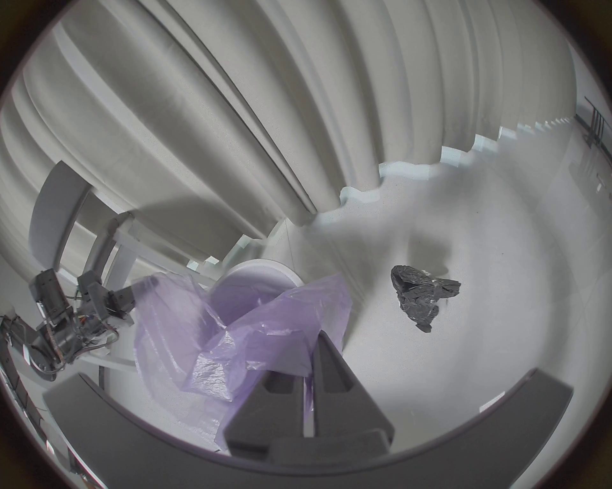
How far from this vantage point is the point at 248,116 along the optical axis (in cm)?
27.3

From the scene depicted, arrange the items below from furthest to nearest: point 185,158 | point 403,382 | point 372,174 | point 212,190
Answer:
point 372,174 → point 212,190 → point 185,158 → point 403,382

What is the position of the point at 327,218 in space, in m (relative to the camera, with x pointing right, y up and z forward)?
(0.073, 0.089, 0.550)

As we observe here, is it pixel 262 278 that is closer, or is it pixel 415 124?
pixel 262 278

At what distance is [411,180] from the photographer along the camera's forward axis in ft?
1.551

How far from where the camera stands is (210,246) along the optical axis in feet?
1.944

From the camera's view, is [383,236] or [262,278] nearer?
[262,278]

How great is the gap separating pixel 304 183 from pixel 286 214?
0.116 meters

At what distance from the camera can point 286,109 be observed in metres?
0.270

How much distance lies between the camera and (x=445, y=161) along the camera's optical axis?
441 mm

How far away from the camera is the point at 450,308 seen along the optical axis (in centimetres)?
27.5

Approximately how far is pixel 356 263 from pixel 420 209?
252mm

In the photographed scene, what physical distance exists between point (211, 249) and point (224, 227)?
0.102 m

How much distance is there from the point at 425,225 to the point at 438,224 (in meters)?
0.039

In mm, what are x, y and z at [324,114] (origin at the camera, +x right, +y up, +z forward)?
(47, 317, 333)

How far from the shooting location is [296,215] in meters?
0.511

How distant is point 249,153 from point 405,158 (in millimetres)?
480

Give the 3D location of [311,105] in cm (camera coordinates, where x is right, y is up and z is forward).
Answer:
(1.3, 32.3, 31.1)

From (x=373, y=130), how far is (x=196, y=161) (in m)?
0.505

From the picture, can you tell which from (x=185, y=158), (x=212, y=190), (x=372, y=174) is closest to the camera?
(x=185, y=158)

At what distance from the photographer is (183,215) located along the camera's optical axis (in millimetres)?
468

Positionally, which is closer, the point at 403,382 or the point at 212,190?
the point at 403,382

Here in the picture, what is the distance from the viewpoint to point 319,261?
485mm
